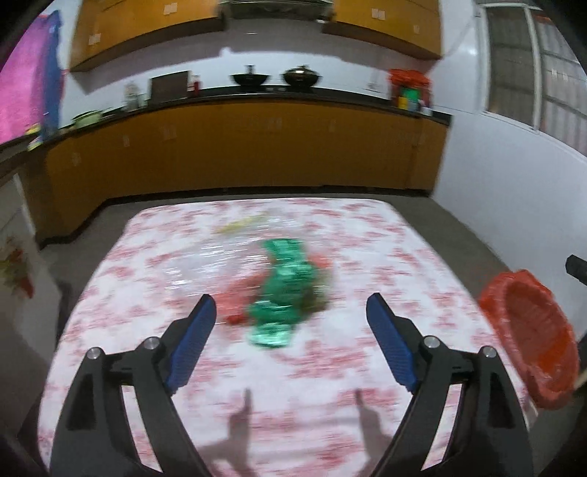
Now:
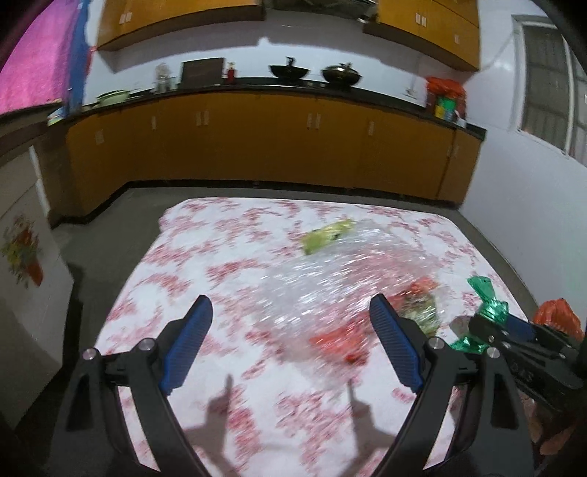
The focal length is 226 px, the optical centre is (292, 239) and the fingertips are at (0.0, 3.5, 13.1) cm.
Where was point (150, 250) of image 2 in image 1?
[109, 252]
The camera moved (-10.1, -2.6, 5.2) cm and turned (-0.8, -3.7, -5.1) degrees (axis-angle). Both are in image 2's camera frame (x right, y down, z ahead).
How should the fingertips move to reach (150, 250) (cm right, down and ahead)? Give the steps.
Match in image 1: (109, 252)
Lens distortion: too large to triangulate
Depth ~ 26.1 cm
Right of the camera ~ -19.2 cm
Down from the camera ~ 1.4 cm
From the fingertips = (right, down, depth) - fingertips = (-19.2, 1.4, 26.1) - (0.0, 3.5, 13.1) = (-19.2, -2.1, 13.0) cm
Would the fingertips close on that exact spot? no
